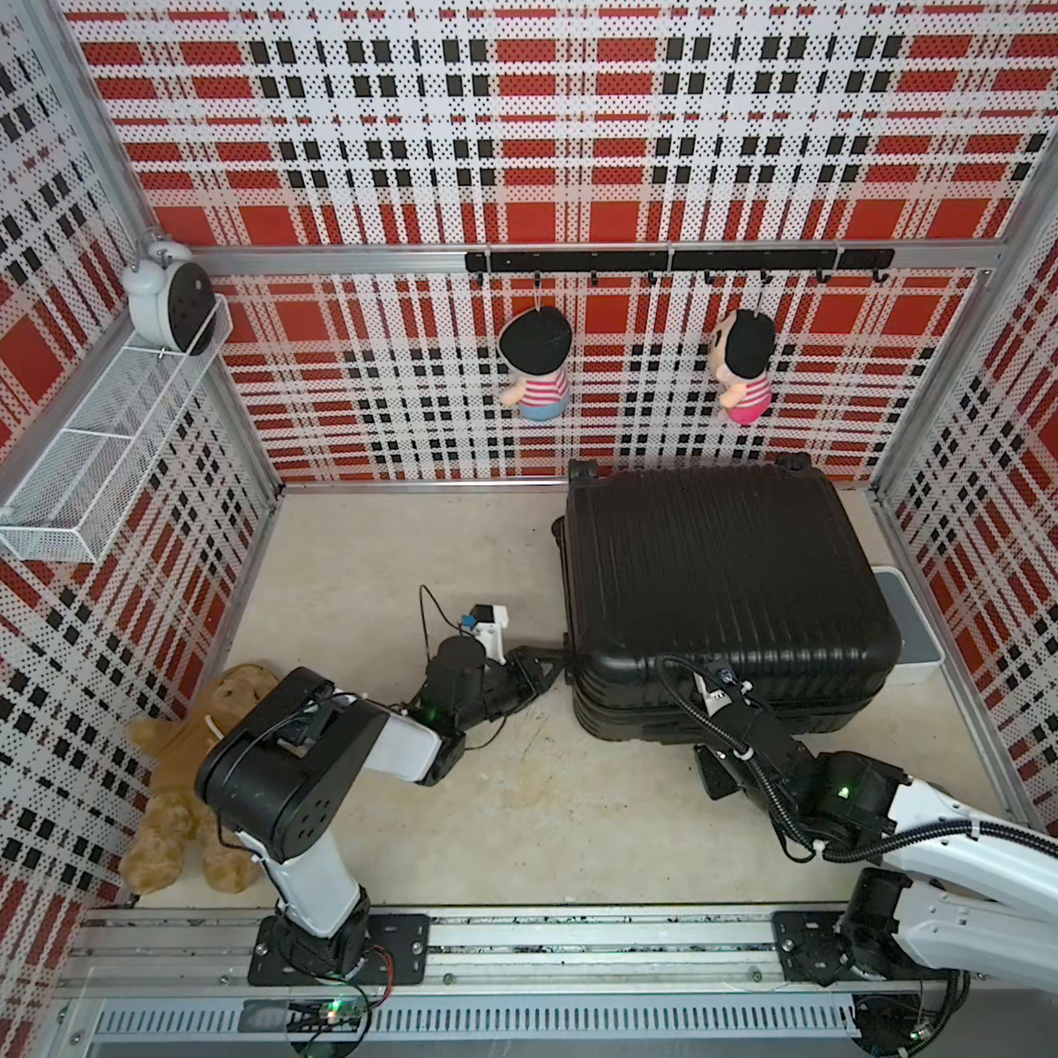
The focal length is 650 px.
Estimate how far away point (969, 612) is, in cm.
103.6
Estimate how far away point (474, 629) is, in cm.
86.7
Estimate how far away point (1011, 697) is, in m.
0.944
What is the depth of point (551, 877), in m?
0.806
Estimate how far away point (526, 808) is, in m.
0.859
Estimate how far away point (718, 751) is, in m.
0.597
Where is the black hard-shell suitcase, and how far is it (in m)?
(717, 564), 0.863 m
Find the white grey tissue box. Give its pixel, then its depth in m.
(921, 653), 0.949 m
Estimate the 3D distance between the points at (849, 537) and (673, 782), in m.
0.407
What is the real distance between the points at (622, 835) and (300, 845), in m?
0.485
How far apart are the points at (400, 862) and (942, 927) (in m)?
0.601
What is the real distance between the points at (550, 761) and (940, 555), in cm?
76.0
